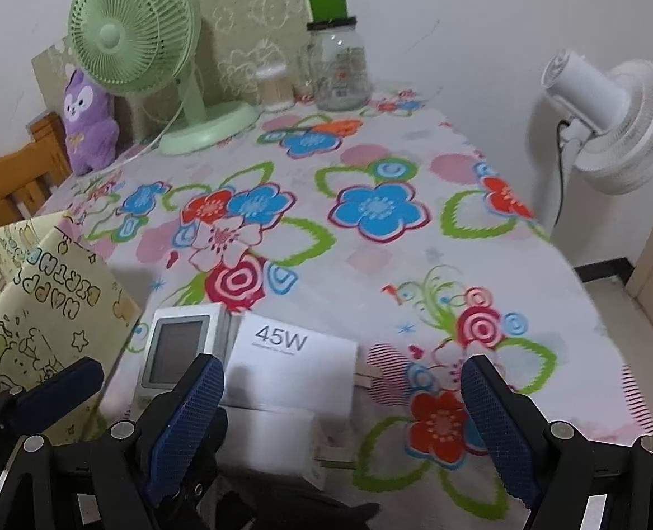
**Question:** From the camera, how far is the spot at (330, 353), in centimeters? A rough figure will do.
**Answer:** 15 cm

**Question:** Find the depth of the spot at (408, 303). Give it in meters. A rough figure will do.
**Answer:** 0.20 m

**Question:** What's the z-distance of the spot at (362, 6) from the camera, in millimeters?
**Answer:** 471 mm

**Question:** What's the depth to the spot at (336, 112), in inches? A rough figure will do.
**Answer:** 19 in

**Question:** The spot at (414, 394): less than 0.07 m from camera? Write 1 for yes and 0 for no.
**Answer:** 0

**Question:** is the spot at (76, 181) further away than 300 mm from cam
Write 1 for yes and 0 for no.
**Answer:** 1

